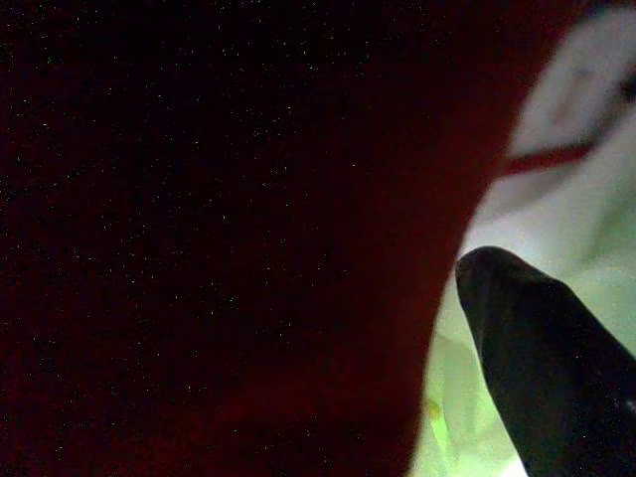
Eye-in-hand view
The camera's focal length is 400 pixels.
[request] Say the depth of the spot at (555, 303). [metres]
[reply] 0.068
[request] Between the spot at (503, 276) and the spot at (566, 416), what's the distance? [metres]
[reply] 0.027
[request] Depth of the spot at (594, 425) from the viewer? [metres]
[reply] 0.056
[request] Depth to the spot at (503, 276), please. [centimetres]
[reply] 8.0
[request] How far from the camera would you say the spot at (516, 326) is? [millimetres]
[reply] 72
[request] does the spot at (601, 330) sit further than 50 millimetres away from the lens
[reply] Yes.
